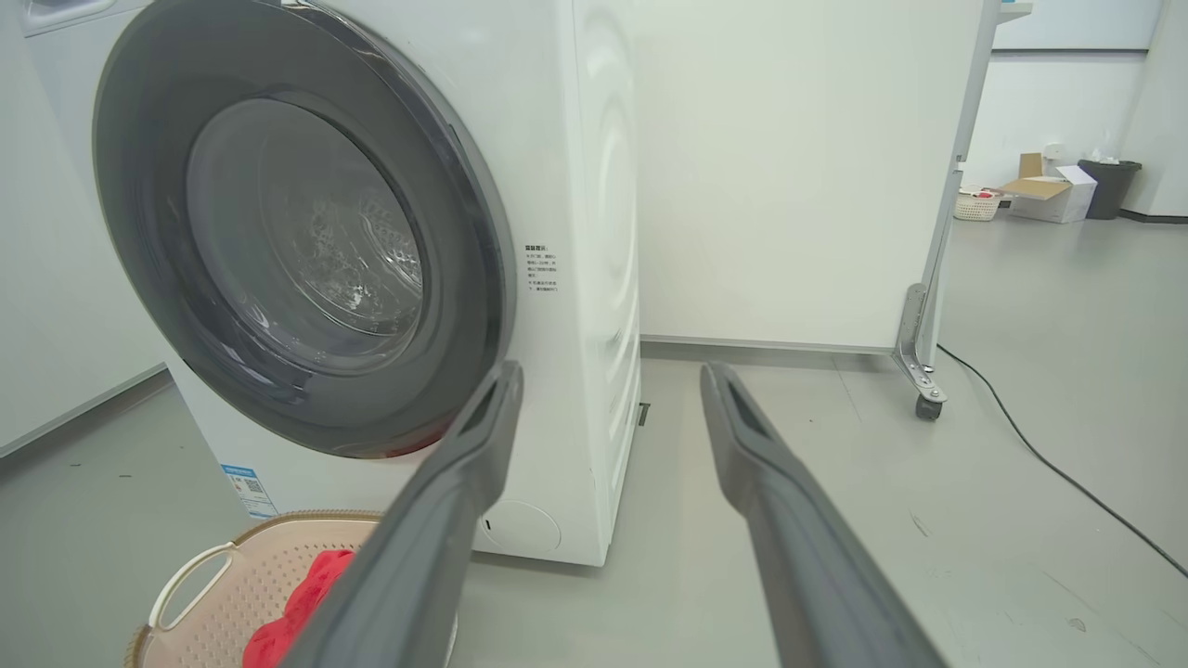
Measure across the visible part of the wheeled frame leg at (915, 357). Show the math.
Physical span: about 26.1 cm
Edges: (905, 300), (927, 419)
Span in pixels = sqrt((927 - 905)^2 + (419 - 300)^2) = 121 px
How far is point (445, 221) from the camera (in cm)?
38.3
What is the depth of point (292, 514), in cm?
56.5
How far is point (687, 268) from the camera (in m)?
1.05
